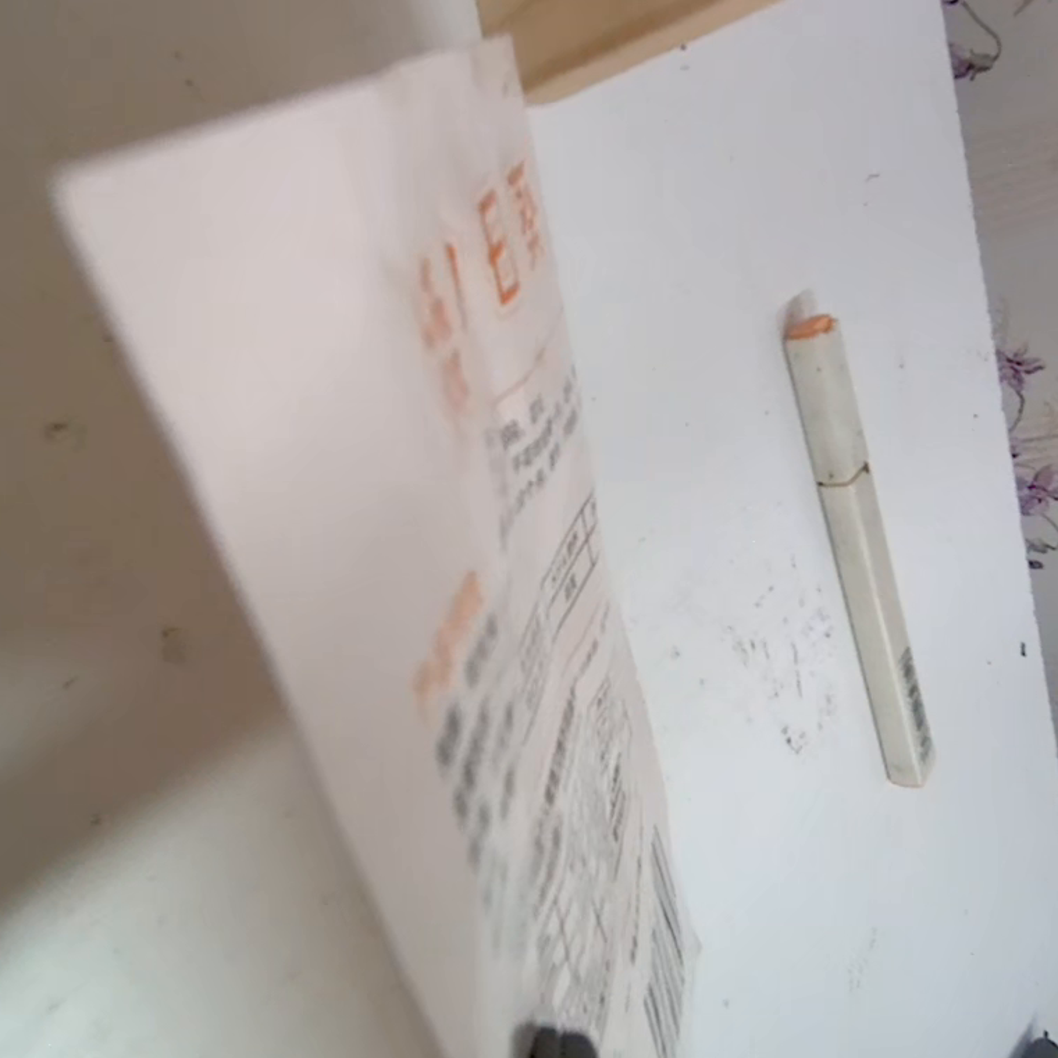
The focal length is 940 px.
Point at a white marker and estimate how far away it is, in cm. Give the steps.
Position in the image: (812, 341)
Opposite edges: (801, 293), (918, 786)
Apparent size = sqrt((918 - 801)^2 + (786 - 293)^2) = 507 px
True size ≈ 13.4 cm
Distance = focal length * true size / apparent size = 940 * 13.4 / 507 = 24.8 cm
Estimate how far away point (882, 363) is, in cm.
26.8
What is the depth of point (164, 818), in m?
0.12
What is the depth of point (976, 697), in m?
0.32
